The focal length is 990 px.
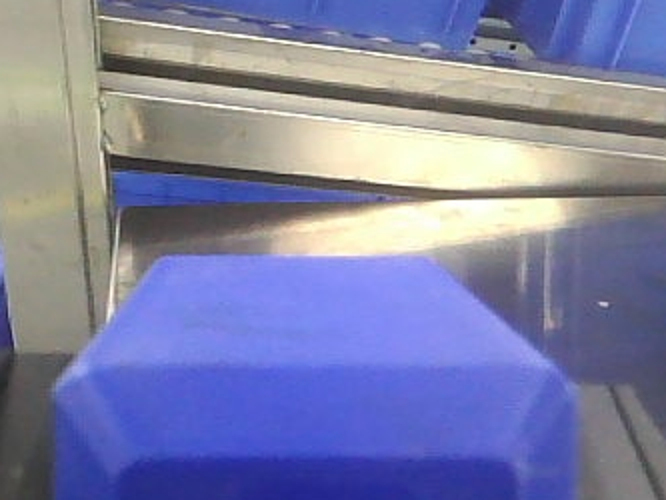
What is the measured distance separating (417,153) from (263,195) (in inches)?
3.86

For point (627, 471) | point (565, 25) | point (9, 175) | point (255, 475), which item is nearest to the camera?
point (255, 475)

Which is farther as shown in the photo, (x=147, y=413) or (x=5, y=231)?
(x=5, y=231)

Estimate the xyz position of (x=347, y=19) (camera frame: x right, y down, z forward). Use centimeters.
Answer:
(0.9, -15.2, 65.1)

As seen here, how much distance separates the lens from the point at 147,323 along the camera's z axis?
0.088 meters

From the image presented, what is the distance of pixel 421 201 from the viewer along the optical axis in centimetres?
61.5

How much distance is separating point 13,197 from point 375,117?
0.215m

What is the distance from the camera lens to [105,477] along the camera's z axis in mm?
71

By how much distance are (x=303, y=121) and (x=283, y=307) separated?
496 mm

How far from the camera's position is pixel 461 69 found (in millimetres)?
615

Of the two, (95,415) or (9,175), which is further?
(9,175)

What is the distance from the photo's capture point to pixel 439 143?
60.5cm

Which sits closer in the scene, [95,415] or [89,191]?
[95,415]

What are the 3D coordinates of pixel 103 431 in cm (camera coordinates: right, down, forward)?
(-1.7, 1.3, 7.3)

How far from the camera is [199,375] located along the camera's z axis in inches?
3.02

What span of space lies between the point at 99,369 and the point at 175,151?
0.504 metres

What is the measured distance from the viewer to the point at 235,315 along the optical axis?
0.090 meters

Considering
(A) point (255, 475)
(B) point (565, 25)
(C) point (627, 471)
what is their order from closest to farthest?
(A) point (255, 475) → (C) point (627, 471) → (B) point (565, 25)

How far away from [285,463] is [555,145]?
569 millimetres

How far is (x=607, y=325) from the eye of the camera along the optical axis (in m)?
0.512

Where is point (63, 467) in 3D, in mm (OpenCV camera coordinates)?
(-21, 17, 77)

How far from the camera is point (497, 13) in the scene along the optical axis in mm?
745

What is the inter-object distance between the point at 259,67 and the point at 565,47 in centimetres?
21.1
